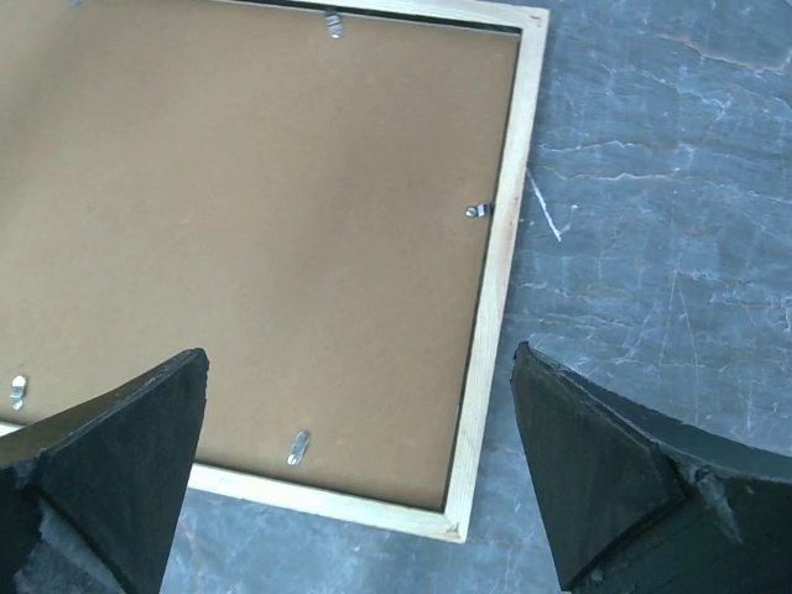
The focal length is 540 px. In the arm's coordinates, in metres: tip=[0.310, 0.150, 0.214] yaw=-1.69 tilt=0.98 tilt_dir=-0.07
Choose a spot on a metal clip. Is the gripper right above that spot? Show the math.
Metal clip: at (298, 448)
Where the gripper would land: (385, 351)
Gap right in the picture ≈ -0.058 m
Gap up in the picture ≈ -0.063 m
Picture right, in the arm's axes = (cos(yaw), sin(yaw)) = (cos(-1.69), sin(-1.69)) = (-0.119, -0.993)
Picture up, in the arm's axes = (-sin(yaw), cos(yaw)) = (0.993, -0.119)
Move = gap right · picture right + gap up · picture up = -0.058 · (-0.119, -0.993) + (-0.063) · (0.993, -0.119) = (-0.056, 0.065) m
Goal = tip + move = (0.310, 0.150) + (-0.056, 0.065) = (0.254, 0.215) m
Distance to move = √((-0.056)² + 0.065²) = 0.086 m
Lined up (within 0.02 m)? 0.086 ≥ 0.02, so no
